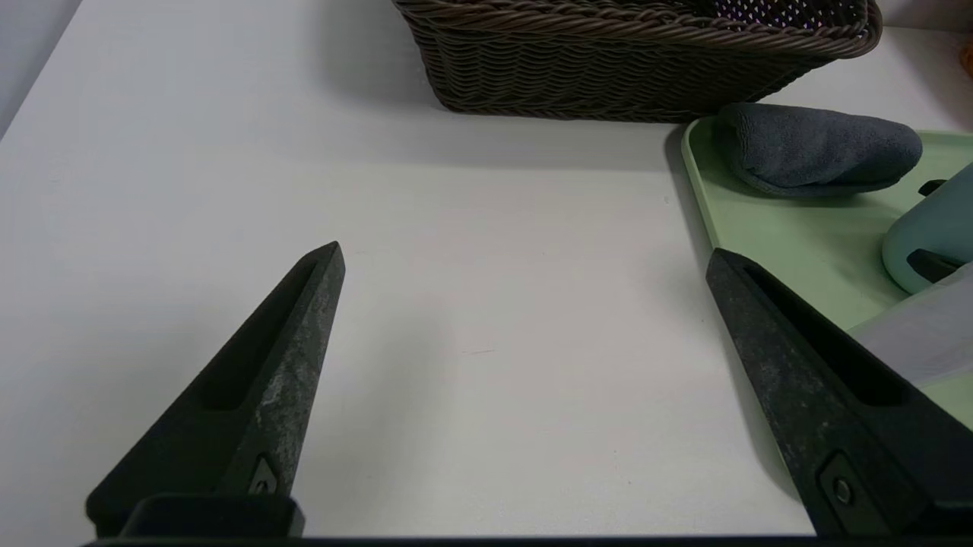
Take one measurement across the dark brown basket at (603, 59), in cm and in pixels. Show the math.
Real size ≈ 24.6 cm
Edges: (423, 61), (830, 61)
Apparent size = 830 − 423 = 407 px
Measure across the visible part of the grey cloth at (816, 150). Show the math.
Real size ≈ 5.7 cm
Edges: (813, 196), (820, 109)
Apparent size = √((820 − 813)² + (196 − 109)²) = 87 px
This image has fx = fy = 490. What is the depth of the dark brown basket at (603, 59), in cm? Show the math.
Distance = focal length × real size ÷ apparent size = 490 × 24.6 ÷ 407 = 29.6 cm
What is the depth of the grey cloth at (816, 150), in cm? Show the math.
Distance = focal length × real size ÷ apparent size = 490 × 5.7 ÷ 87 = 32.1 cm
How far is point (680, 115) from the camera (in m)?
0.358
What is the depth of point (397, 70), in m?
0.364
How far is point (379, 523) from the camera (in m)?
0.212
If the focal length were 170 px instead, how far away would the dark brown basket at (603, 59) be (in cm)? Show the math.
Distance = focal length × real size ÷ apparent size = 170 × 24.6 ÷ 407 = 10.3 cm
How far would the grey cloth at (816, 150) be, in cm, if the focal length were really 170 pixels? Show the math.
Distance = focal length × real size ÷ apparent size = 170 × 5.7 ÷ 87 = 11.1 cm
